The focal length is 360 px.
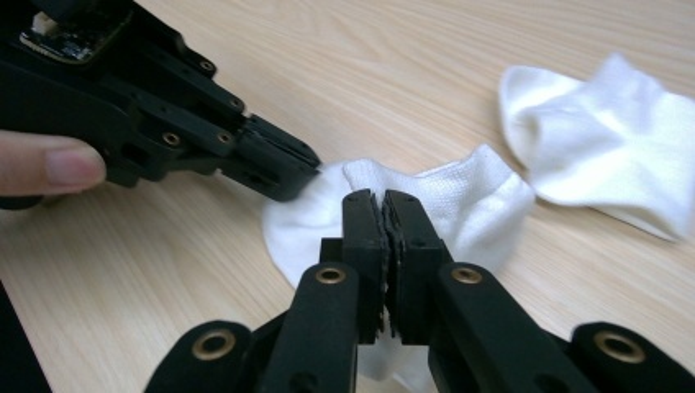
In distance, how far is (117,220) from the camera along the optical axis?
18.6 cm

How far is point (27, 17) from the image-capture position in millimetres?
111

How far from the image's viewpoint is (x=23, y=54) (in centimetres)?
10.6

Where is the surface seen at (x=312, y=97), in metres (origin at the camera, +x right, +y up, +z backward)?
(-0.022, 0.063, -0.226)

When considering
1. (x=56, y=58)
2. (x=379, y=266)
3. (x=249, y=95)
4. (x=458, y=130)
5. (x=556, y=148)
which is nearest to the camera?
(x=379, y=266)

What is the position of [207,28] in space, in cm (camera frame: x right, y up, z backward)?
(-11.1, 13.3, -28.1)

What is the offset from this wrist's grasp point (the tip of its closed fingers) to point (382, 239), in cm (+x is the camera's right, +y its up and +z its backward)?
(-0.1, -0.3, 3.2)

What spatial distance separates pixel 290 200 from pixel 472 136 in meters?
0.11

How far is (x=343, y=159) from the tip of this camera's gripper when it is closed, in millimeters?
89

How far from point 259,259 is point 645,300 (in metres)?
0.16

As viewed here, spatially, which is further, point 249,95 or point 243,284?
point 249,95

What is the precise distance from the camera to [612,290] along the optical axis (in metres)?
0.15

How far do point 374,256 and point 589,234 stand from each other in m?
0.13

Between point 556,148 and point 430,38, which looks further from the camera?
point 430,38

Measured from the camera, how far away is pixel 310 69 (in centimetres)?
24.1

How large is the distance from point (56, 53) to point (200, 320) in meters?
0.11

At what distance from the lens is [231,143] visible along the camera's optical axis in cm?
14.3

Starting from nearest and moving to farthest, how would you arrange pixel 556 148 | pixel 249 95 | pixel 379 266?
pixel 379 266 → pixel 556 148 → pixel 249 95

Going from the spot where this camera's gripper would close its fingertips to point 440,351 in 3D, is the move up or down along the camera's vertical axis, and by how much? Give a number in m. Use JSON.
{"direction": "down", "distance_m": 0.025}

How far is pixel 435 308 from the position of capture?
7.4 cm

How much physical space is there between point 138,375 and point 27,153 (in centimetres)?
9.5

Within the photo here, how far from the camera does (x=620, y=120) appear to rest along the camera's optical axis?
6.84 inches

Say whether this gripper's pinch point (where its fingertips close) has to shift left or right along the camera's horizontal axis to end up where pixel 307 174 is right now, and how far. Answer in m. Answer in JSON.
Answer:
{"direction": "left", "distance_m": 0.027}

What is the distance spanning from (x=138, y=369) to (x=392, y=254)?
127 millimetres

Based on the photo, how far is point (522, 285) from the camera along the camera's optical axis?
0.15 m

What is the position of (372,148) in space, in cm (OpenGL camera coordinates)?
(1.4, 2.7, -19.9)

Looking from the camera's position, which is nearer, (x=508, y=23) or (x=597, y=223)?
(x=597, y=223)
